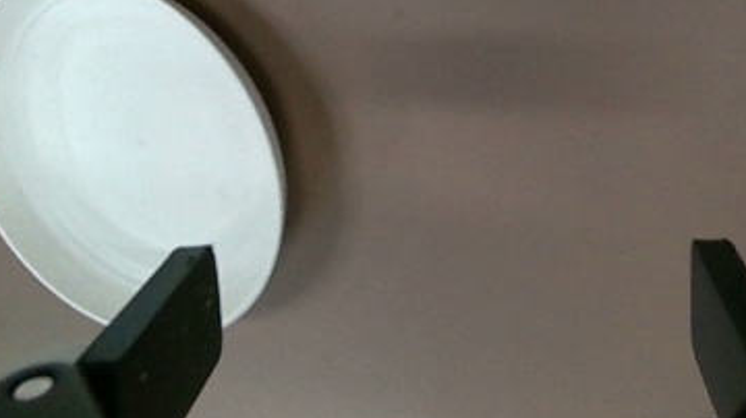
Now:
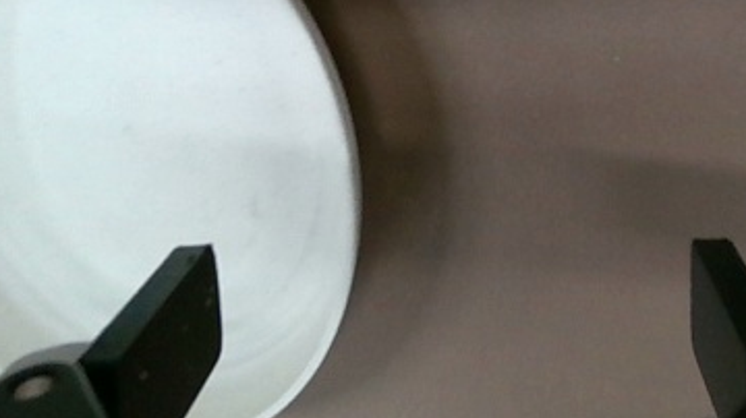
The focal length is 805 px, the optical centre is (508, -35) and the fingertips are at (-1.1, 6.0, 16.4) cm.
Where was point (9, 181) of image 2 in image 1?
[61, 173]
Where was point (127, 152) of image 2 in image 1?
[140, 158]
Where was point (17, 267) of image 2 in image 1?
[70, 228]
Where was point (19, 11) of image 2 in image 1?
[65, 67]
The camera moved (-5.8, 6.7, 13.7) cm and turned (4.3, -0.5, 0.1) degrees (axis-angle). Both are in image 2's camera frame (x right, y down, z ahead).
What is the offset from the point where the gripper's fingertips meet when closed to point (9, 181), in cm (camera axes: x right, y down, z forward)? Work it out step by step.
Match in image 1: (61, 173)
Lens distortion: small
Without the rotation = (61, 173) rotated by (-4.3, 0.5, -0.1) degrees = (61, 238)
Disparity in y = 238 − 181 = 57 px
Pixels from centre = 238 − (-35) = 273 px
Depth = (focal length × move down − pixels from centre × move ahead) ÷ disparity = (805 × 6.7 − 273 × 13.7) ÷ 57 = (5393.5 − 3740.1) ÷ 57 = 1653.4 ÷ 57 = 29.0 cm
Right of the camera ≈ -18.3 cm
Down from the camera ≈ 7.8 cm
Offset = (right, down, depth) − fingertips = (-18.3, 7.8, 29.0) − (-1.1, 6.0, 16.4) = (-17.2, 1.8, 12.6) cm
If I closed now, would that point be between the fingertips? no
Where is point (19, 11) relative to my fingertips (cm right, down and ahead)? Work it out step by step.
Match in image 1: (65, 67)
Lens distortion: small
Without the rotation = (65, 67) rotated by (-4.3, 0.5, -0.1) degrees = (69, 129)
Disparity in y = 129 − 11 = 118 px
Pixels from centre = 129 − (-35) = 164 px
Depth = (focal length × move down − pixels from centre × move ahead) ÷ disparity = (805 × 6.7 − 164 × 13.7) ÷ 118 = (5393.5 − 2246.8) ÷ 118 = 3146.7 ÷ 118 = 26.7 cm
Right of the camera ≈ -16.5 cm
Down from the camera ≈ 1.5 cm
Offset = (right, down, depth) − fingertips = (-16.5, 1.5, 26.7) − (-1.1, 6.0, 16.4) = (-15.4, -4.5, 10.3) cm
If I closed now, would that point be between the fingertips? no
